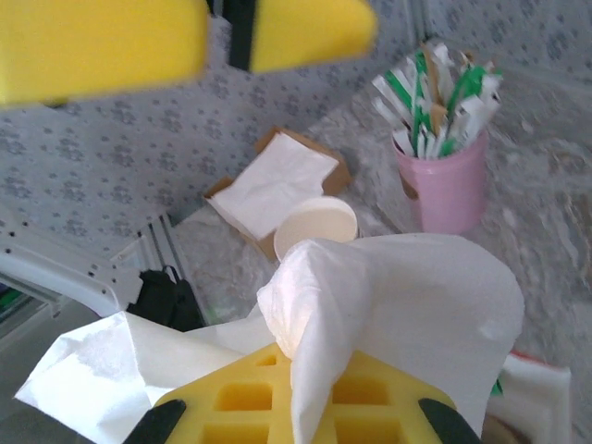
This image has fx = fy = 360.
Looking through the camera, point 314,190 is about 62.5 centimeters away.
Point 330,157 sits 64.4 centimeters from the camera.
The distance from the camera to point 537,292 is 43.2 centimeters.
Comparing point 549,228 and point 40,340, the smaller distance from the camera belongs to point 549,228.
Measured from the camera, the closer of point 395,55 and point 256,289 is point 256,289.
